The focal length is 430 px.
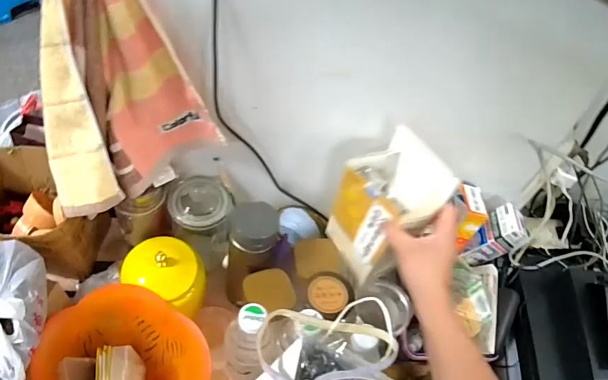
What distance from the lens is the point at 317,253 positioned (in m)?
0.611

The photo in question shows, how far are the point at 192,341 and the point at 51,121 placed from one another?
0.339 metres

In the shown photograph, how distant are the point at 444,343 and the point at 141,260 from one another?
42.9 cm

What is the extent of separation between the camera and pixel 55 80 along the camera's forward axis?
429 mm

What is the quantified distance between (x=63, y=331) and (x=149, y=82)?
353 mm

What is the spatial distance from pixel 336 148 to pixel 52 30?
40.8 cm

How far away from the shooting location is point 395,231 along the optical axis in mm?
490

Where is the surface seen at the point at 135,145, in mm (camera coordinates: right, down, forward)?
(-218, -63, 535)

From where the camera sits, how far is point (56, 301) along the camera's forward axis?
0.546 metres

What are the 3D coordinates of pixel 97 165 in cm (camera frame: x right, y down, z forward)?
(-25.8, -3.7, 50.1)

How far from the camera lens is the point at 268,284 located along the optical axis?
0.575 meters

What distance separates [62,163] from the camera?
49.7 centimetres

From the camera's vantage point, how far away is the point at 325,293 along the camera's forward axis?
55.6cm

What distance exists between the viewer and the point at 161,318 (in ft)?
1.855

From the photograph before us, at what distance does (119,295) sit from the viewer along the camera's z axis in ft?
1.845

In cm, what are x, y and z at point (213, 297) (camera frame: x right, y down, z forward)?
(-14.7, 17.3, 67.9)
